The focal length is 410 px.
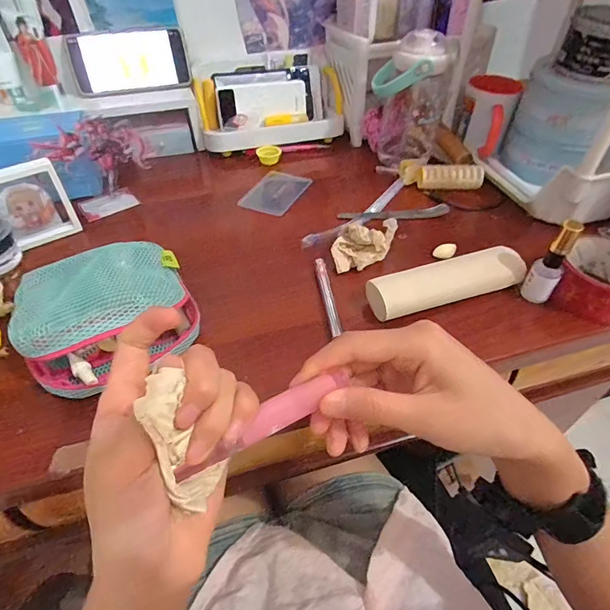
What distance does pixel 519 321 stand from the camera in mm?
457

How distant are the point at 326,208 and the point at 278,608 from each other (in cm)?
62.7

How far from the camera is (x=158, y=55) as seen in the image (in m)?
0.61

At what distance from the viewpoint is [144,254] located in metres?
0.41

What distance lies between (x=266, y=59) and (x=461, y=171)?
1.238 feet

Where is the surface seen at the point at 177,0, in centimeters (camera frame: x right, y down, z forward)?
(-18.6, -44.2, 59.5)

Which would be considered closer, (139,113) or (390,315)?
(390,315)

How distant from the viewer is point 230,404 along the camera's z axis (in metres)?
0.20

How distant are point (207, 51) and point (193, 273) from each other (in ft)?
1.27

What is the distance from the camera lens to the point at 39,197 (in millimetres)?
474

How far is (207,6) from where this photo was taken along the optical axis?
2.007ft

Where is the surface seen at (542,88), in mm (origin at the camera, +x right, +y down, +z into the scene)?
(317, -289, 546)

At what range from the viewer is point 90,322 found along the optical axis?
0.36 m

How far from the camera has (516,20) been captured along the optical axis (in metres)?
0.82

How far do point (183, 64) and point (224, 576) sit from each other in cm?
69.9

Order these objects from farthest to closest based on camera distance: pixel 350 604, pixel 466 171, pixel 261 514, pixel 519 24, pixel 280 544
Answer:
pixel 519 24, pixel 466 171, pixel 261 514, pixel 280 544, pixel 350 604

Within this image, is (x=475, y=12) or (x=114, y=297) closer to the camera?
(x=114, y=297)

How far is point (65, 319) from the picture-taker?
34.7 cm

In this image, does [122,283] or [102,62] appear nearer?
[122,283]

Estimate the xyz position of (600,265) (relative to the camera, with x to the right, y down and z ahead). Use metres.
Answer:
(0.328, -0.044, 0.454)

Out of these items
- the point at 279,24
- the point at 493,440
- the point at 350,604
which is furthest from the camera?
the point at 279,24

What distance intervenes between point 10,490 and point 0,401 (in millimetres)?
81

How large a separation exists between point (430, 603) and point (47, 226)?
58.7cm
